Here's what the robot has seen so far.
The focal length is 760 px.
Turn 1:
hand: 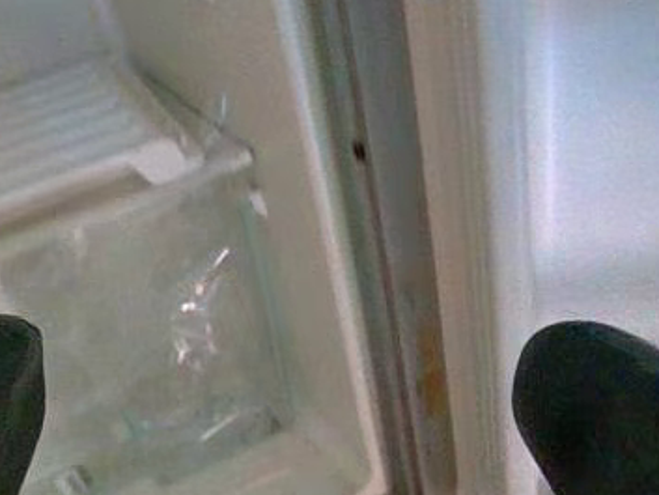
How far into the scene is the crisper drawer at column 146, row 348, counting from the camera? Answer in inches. about 19.6in
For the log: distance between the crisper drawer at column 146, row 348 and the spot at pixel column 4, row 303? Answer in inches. about 3.9in
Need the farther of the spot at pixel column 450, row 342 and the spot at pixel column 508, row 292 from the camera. the spot at pixel column 450, row 342
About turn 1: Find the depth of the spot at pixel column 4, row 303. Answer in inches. about 17.4in
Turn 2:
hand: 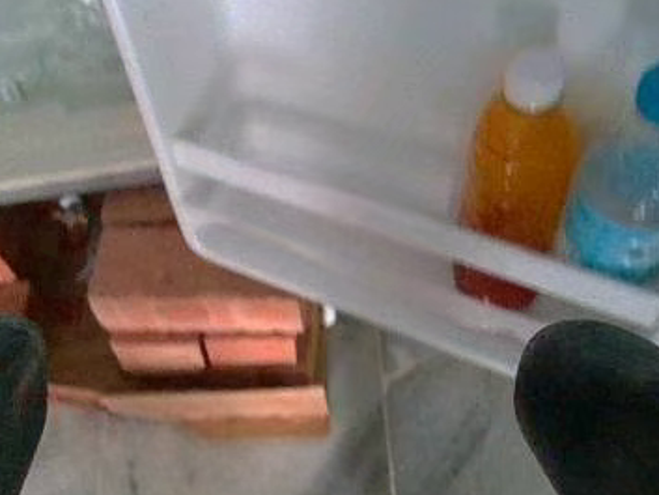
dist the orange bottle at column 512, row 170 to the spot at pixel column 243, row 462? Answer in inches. about 19.8in
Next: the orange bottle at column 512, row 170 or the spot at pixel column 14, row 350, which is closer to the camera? the spot at pixel column 14, row 350
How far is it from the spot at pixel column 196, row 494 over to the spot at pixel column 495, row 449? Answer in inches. about 12.6in
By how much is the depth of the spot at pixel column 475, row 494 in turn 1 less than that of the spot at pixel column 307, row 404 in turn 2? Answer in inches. 15.8in
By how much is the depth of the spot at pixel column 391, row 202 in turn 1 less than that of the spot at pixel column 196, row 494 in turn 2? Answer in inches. 17.4in
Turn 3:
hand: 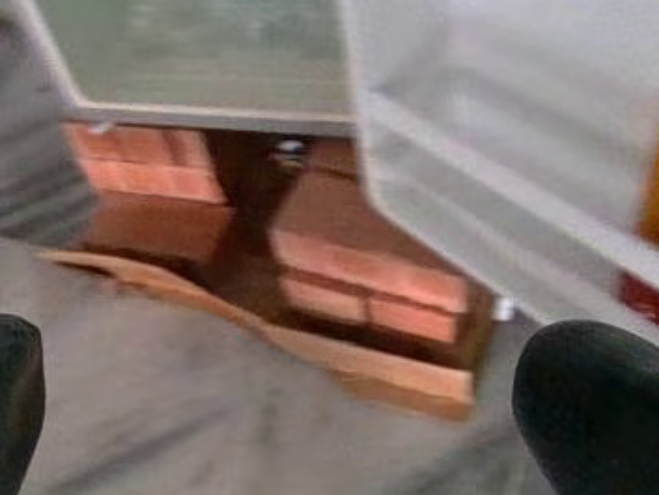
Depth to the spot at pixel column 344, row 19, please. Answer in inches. about 20.8in
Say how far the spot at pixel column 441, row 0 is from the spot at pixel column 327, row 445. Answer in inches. about 19.4in
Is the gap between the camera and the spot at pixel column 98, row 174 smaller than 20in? no
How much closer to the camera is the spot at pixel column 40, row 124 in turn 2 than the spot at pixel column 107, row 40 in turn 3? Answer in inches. 5.2in
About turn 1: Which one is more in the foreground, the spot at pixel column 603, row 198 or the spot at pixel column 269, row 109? the spot at pixel column 603, row 198
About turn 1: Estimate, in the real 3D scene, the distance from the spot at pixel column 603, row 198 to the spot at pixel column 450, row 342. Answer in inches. about 3.6in
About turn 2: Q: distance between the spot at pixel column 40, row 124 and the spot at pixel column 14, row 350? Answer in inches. about 29.6in
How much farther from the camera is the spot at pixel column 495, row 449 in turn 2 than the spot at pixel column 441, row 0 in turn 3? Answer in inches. 9.9in
